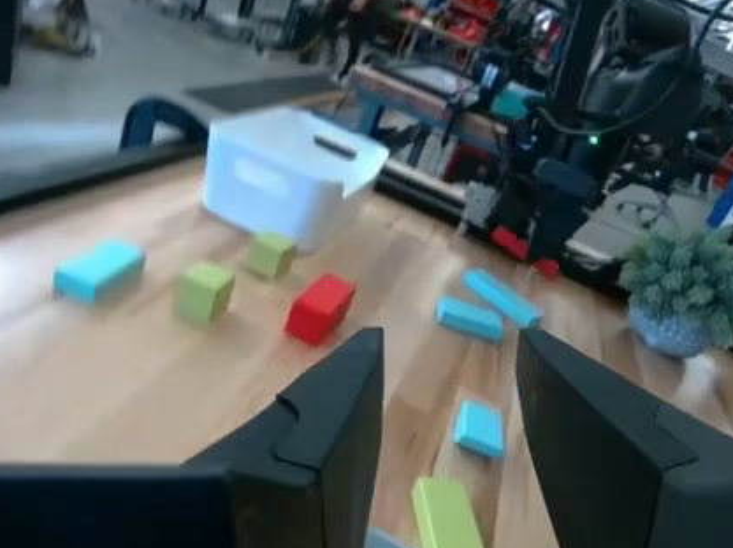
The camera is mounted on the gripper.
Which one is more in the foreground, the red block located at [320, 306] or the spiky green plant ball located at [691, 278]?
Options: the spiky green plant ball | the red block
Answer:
the red block
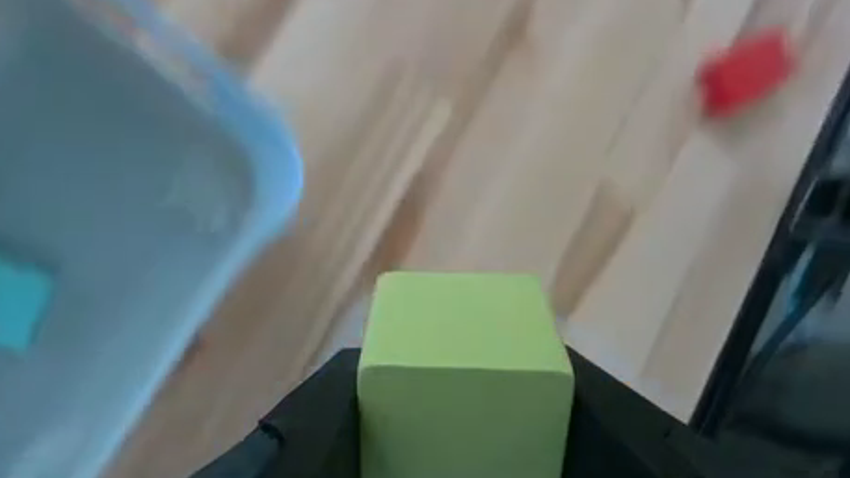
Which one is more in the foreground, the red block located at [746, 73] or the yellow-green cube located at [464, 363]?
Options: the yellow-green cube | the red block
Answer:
the yellow-green cube
